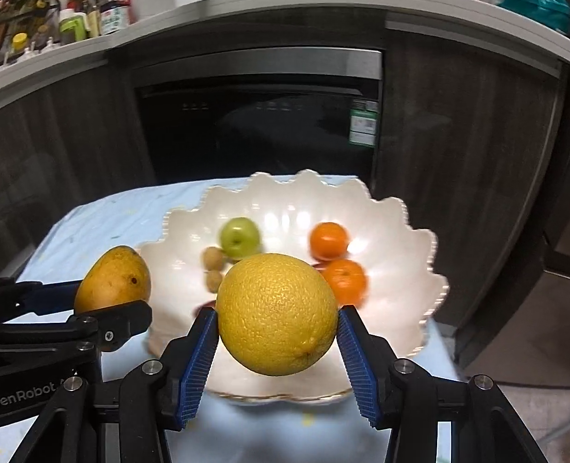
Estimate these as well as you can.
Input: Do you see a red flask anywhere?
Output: No.
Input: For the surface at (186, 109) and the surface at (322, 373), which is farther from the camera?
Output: The surface at (186, 109) is further.
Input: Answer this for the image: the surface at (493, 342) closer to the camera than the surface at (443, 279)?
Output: No.
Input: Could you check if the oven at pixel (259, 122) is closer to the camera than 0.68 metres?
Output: Yes.
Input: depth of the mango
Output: It's 0.135 metres away.
